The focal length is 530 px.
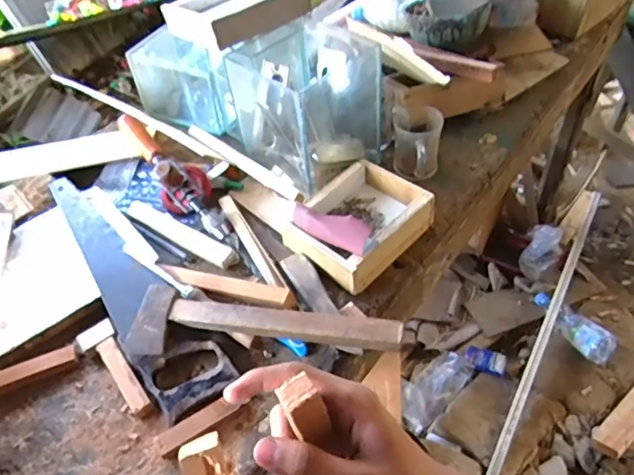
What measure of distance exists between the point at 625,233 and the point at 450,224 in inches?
48.44

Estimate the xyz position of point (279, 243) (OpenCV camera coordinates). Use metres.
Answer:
(-0.051, 0.008, 0.726)

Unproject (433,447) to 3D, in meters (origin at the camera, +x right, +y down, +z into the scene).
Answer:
(0.276, 0.497, 1.253)

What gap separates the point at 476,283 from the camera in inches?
62.00

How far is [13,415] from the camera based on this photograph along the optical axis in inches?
23.21

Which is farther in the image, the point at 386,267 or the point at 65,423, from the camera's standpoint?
the point at 386,267

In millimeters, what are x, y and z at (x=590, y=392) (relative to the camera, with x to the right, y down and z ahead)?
(678, 385, 1309)

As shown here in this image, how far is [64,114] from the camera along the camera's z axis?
8.035 feet

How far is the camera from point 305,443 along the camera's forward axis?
0.301 m

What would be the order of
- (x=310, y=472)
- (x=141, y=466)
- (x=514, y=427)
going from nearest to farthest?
(x=310, y=472) < (x=141, y=466) < (x=514, y=427)

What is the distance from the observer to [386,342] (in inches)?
22.44

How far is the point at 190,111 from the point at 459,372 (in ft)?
3.073

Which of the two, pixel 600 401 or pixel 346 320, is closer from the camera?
pixel 346 320

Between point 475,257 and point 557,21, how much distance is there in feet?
2.386

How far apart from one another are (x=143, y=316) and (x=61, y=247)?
0.198 meters

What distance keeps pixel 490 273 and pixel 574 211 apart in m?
0.380

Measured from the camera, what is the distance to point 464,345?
143.1 cm

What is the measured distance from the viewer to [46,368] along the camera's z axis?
0.610m

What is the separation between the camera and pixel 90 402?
595 mm

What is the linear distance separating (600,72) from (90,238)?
52.40 inches

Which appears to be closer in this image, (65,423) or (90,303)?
(65,423)

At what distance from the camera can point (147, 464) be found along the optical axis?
1.777ft

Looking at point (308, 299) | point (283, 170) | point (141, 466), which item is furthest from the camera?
point (283, 170)
